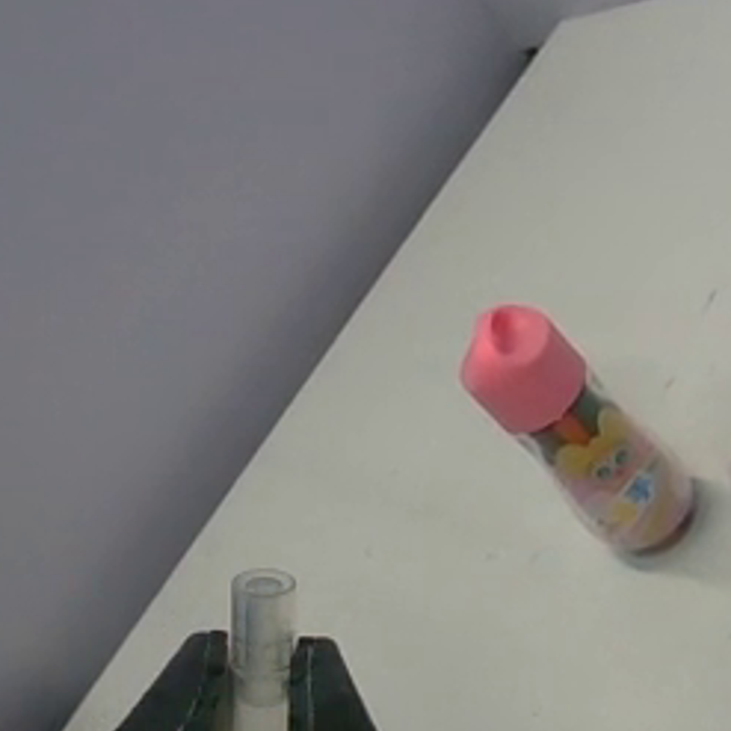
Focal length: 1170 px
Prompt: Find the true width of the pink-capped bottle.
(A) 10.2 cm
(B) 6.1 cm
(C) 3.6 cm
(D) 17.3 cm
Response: C

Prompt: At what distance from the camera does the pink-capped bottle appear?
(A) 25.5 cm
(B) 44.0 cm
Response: B

